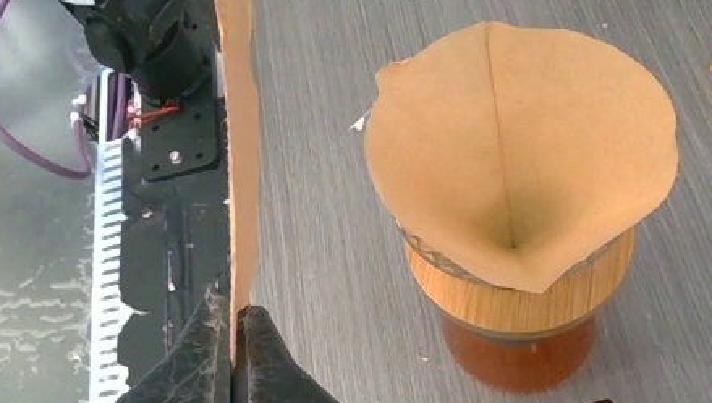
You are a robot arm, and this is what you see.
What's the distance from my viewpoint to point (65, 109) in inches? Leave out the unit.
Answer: 25
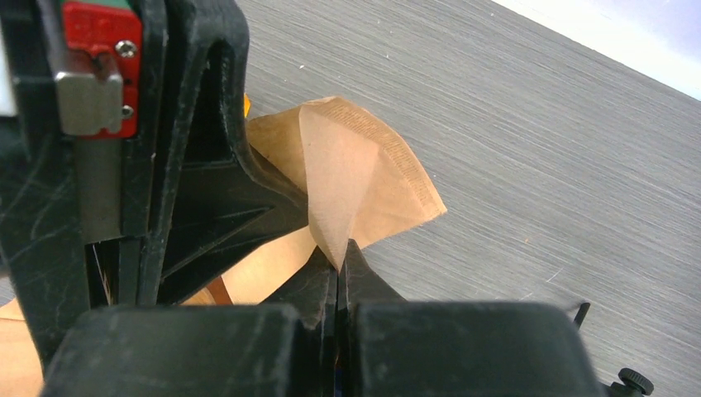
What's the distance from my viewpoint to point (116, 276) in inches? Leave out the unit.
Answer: 3
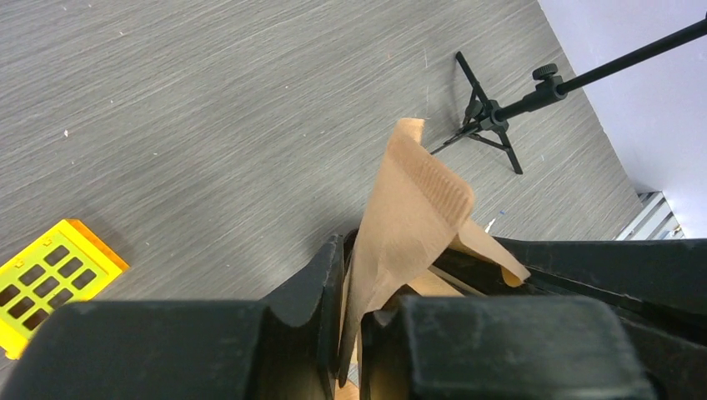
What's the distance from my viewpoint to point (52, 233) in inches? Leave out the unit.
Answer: 12
